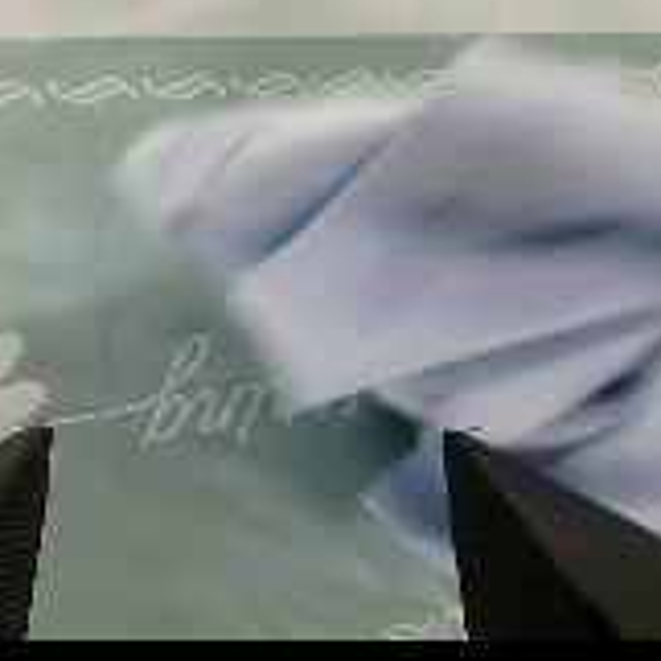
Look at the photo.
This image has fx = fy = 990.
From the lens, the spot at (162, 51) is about 36 cm away.
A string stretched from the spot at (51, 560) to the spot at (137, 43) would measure 19 cm.
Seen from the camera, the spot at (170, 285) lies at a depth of 36 cm.
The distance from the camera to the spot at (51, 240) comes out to 34 cm.
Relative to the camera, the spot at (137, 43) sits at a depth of 35 cm.
